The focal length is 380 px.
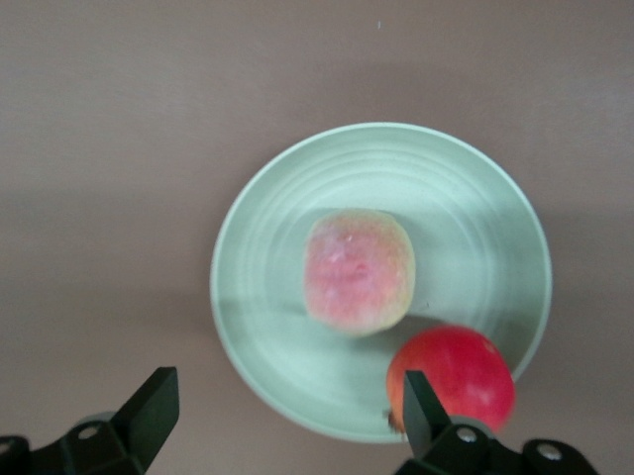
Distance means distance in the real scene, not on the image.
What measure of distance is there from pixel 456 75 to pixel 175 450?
364mm

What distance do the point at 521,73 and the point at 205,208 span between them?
0.23 metres

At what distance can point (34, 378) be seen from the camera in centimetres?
31.9

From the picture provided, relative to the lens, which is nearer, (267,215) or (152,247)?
(267,215)

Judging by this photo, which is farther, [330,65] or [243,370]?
[243,370]

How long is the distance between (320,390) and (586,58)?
0.29 meters

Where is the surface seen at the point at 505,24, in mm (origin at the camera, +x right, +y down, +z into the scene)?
(119, -138, 243)

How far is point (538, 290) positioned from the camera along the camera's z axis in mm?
253

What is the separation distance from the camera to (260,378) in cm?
28.4

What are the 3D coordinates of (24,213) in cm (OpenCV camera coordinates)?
(-22.8, -2.0, 29.3)

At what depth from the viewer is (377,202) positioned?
26.6cm

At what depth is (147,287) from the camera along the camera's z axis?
0.976 feet

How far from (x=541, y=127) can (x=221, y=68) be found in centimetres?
22.0

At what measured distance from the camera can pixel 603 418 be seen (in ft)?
0.94

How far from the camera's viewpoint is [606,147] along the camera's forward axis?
0.25 m

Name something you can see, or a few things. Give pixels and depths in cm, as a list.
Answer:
- round red fruit [451, 382]: 21.4 cm
- pale green plate [466, 218]: 26.2 cm

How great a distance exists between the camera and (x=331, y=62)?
25.6cm
